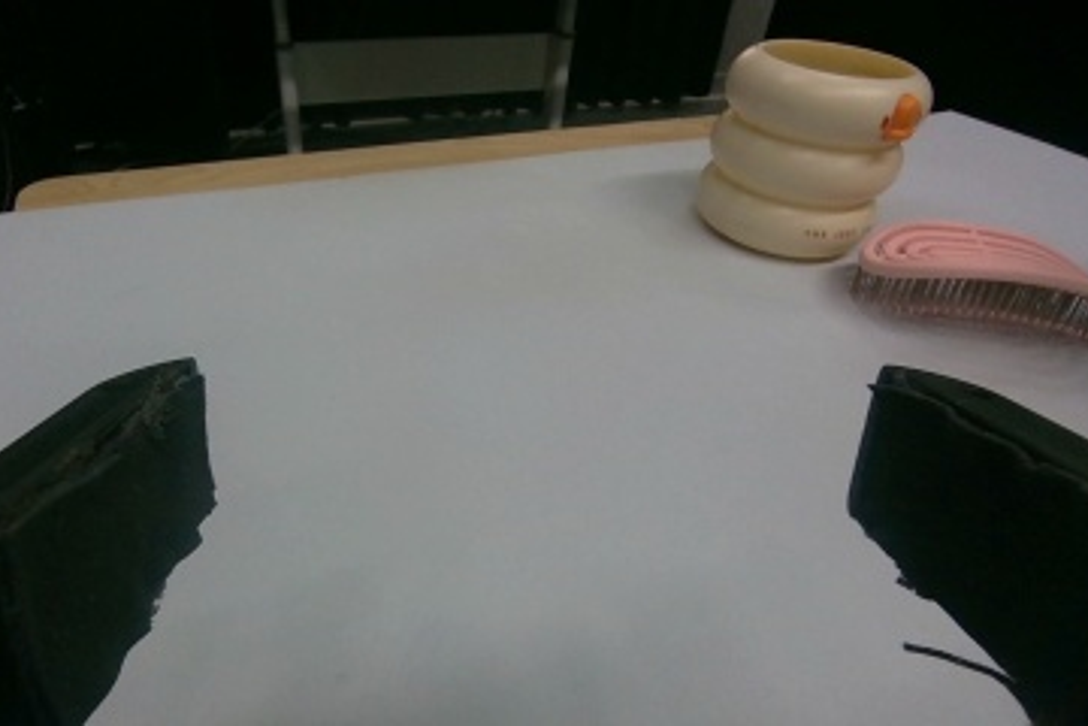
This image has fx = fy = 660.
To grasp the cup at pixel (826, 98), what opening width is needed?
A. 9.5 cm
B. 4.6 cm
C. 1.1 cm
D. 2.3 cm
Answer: A
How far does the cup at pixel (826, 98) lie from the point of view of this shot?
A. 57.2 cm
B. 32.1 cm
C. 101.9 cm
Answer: B
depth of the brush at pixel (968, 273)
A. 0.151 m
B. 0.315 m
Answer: B
